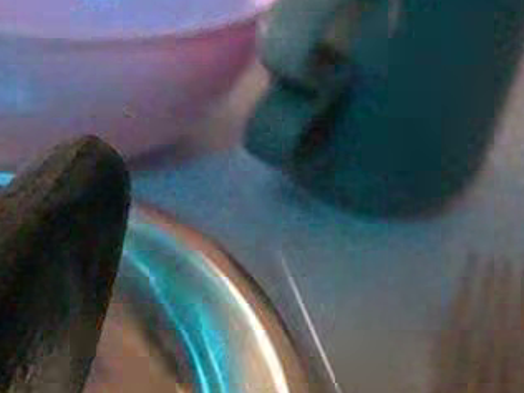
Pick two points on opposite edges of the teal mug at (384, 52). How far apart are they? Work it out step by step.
Real size ≈ 7.2 cm
Edges: (265, 24), (511, 83)
Size in pixels = √((511 − 265)² + (83 − 24)²) = 253 px
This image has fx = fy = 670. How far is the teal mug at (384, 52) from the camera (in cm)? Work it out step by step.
Depth = focal length × real size / size in pixels = 670 × 7.2 / 253 = 19.1 cm
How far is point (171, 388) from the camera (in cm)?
14.2
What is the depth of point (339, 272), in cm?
19.2
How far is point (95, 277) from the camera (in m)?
0.085
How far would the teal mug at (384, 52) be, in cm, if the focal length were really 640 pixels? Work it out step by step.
Depth = focal length × real size / size in pixels = 640 × 7.2 / 253 = 18.2 cm
